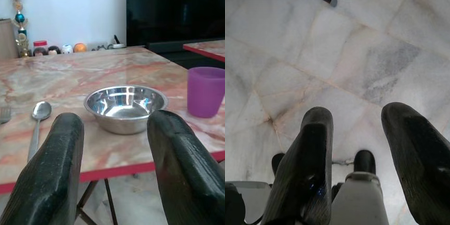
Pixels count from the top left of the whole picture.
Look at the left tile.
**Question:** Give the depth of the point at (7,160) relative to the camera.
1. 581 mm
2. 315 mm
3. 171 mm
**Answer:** 2. 315 mm

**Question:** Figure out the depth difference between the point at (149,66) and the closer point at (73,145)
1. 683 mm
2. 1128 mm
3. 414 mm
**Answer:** 1. 683 mm

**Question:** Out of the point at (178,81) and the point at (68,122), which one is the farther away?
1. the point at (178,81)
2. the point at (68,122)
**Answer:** 1. the point at (178,81)

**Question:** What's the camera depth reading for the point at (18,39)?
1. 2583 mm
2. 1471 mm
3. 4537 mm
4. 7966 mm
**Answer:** 2. 1471 mm

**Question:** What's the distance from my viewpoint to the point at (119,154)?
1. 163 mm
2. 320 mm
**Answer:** 2. 320 mm

